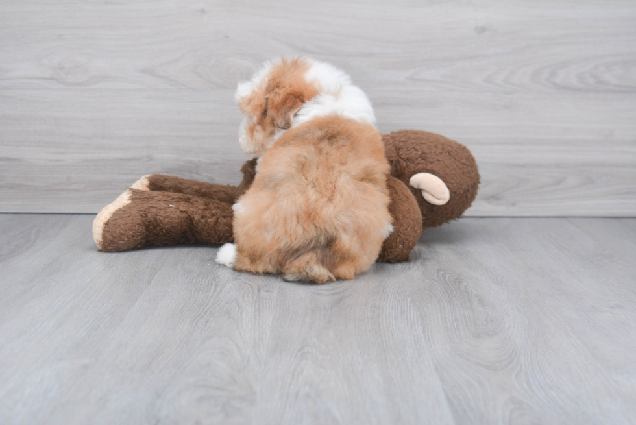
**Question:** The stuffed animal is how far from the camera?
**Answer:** around 31.0 inches

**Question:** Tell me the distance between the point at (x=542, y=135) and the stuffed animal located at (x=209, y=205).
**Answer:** around 18.9 inches

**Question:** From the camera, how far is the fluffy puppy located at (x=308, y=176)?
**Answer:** around 26.8 inches

